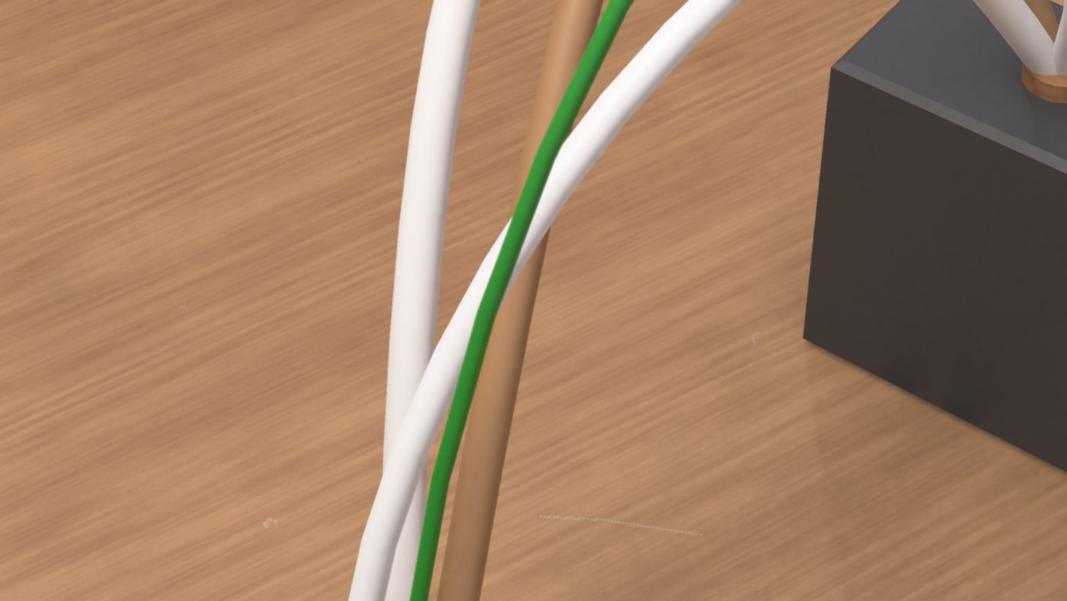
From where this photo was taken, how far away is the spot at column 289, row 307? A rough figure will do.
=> 71 centimetres
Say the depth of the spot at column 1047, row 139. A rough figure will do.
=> 61 centimetres
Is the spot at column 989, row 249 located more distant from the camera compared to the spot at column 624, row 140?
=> No
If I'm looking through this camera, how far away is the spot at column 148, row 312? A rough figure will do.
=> 71 centimetres
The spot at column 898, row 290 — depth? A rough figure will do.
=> 67 centimetres
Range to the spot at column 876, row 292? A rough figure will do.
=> 67 centimetres
